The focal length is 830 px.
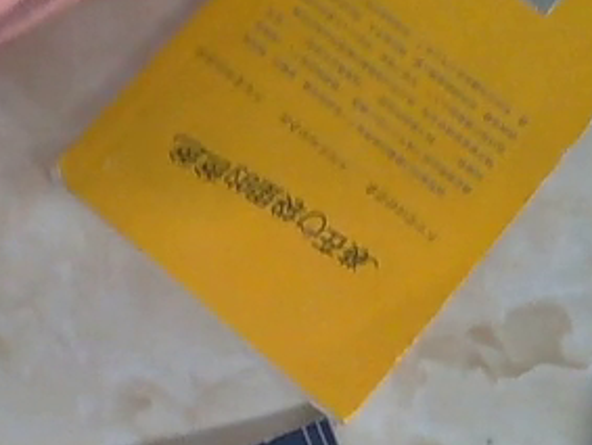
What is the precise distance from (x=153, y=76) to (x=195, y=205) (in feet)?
0.177

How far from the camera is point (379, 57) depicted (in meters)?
0.326

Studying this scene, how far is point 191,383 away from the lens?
300 mm

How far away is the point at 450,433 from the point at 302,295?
3.01 inches

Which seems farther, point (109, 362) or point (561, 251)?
point (561, 251)

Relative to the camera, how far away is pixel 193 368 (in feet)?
0.990

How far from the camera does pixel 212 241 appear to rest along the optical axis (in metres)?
0.299

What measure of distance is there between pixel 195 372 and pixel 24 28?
145 millimetres

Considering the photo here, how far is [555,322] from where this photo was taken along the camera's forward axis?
326mm

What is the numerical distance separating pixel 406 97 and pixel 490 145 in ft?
0.118

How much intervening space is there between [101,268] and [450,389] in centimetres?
13.9

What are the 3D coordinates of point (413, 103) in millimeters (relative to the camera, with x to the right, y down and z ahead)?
(43, -45, 322)

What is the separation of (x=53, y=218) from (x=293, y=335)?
0.333ft

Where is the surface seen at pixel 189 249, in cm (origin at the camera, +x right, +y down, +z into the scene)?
(-3.9, 1.0, 29.7)

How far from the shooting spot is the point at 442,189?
1.033 feet

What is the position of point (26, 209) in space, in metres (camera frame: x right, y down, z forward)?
(-0.103, -0.005, 0.306)

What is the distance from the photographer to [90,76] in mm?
322

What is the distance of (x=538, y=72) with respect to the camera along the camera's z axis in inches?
13.10

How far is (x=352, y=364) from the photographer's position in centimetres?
29.4

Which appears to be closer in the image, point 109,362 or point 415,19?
point 109,362
